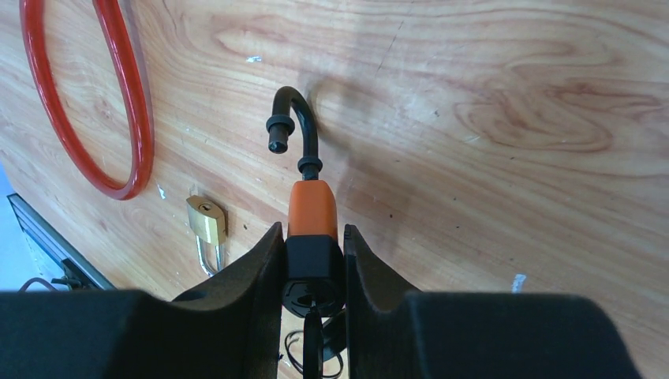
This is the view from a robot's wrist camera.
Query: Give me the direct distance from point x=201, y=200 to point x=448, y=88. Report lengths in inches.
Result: 6.9 inches.
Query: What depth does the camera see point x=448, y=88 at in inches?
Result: 4.7 inches.
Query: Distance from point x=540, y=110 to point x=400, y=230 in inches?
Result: 2.9 inches.
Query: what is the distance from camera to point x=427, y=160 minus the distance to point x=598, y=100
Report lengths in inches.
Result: 1.4 inches.
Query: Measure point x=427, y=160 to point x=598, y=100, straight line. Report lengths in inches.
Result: 2.2 inches.
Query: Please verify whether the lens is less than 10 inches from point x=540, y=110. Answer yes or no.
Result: Yes.
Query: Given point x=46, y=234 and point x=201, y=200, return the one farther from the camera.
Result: Point x=46, y=234.
